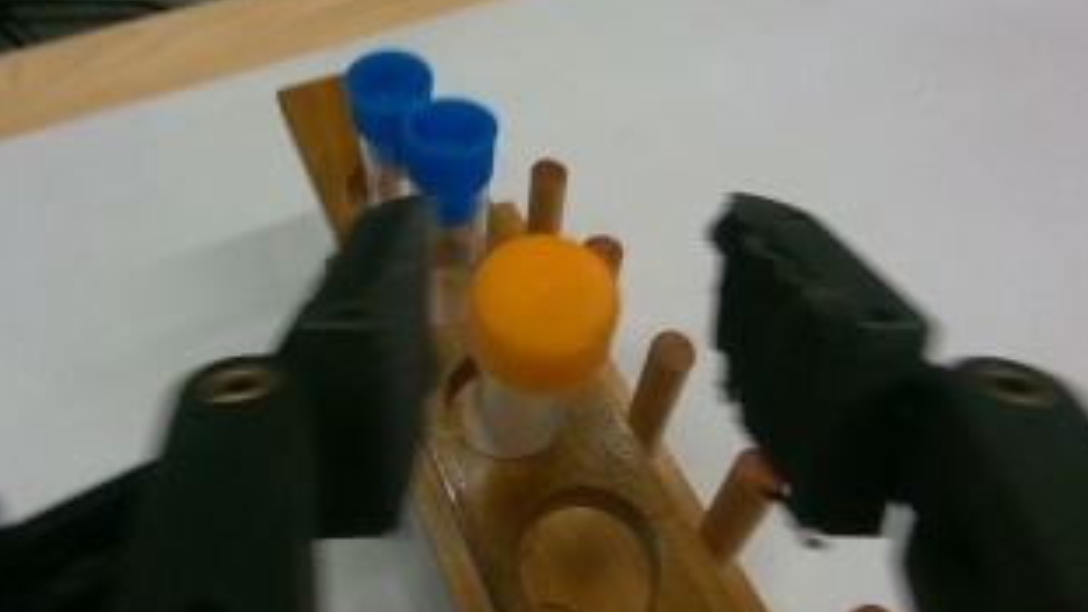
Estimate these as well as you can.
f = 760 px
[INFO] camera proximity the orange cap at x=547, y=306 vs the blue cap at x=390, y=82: the orange cap
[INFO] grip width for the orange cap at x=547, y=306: 19 millimetres
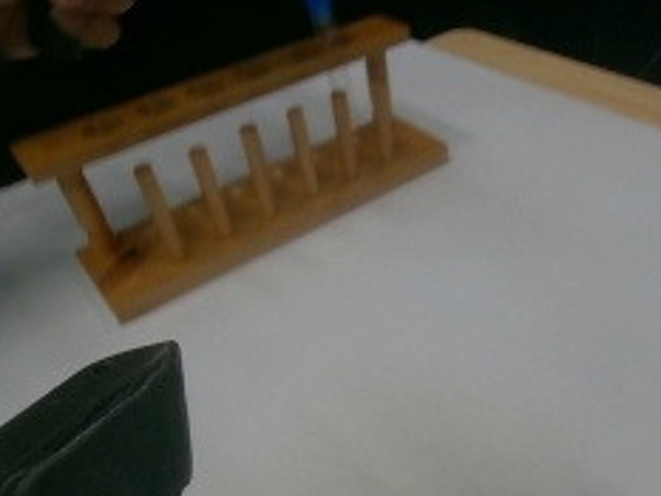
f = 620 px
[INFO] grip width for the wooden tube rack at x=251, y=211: 104 millimetres
